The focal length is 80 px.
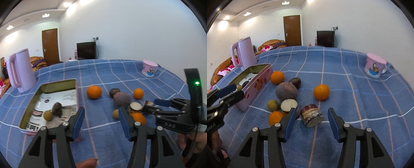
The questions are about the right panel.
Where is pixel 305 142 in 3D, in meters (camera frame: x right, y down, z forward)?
(-0.010, 0.087, 0.109)

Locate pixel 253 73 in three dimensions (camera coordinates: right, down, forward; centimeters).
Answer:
(-28.2, -7.6, 30.8)

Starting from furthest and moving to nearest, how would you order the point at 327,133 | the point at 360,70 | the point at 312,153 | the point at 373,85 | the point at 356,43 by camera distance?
1. the point at 356,43
2. the point at 360,70
3. the point at 373,85
4. the point at 327,133
5. the point at 312,153

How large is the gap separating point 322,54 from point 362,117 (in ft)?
1.090

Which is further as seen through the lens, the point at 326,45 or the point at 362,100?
the point at 326,45

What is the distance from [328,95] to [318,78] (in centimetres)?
8.0

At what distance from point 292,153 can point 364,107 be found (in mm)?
172

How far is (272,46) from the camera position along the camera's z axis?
2.886m

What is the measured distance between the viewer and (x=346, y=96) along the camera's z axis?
0.598 ft

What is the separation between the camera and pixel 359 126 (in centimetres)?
11.8

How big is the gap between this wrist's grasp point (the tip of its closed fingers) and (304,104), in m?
0.048

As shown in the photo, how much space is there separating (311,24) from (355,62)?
2872 mm

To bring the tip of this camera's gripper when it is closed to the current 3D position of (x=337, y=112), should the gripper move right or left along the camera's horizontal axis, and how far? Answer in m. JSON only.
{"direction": "right", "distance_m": 0.051}

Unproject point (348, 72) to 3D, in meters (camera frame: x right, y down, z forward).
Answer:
(0.142, -0.063, 0.278)

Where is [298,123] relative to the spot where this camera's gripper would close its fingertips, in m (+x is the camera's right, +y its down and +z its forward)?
(-0.025, 0.029, 0.009)

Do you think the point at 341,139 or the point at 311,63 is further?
the point at 311,63

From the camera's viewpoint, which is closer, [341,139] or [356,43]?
[341,139]

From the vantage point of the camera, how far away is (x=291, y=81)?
20.8cm

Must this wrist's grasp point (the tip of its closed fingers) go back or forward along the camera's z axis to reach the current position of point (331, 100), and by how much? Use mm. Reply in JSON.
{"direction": "forward", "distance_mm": 49}

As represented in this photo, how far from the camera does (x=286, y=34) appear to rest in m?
3.263

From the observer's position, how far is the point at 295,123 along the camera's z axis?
0.454ft

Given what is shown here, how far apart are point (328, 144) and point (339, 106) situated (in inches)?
3.35

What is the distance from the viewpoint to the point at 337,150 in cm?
9.4

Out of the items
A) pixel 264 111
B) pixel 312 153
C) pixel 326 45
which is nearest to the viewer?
pixel 312 153

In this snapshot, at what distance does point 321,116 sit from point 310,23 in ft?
10.814

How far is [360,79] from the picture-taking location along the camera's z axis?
0.804ft

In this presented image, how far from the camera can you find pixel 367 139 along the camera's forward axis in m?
0.046
